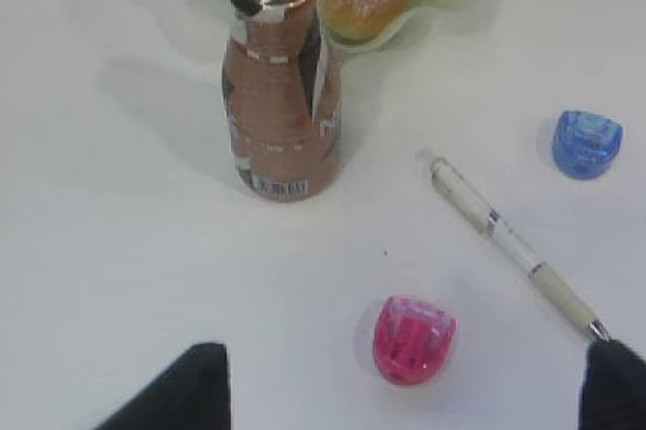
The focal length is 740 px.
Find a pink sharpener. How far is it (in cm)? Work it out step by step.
Position in the image: (409, 338)
Edges: (400, 385), (423, 302)
Apparent size = √((423 - 400)² + (385 - 302)²) = 86 px
Real size ≈ 4.2 cm
Depth = focal length · real size / apparent size = 740 · 4.2 / 86 = 36.1 cm
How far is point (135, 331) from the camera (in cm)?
36.4
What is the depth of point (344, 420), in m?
0.348
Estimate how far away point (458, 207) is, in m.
0.408
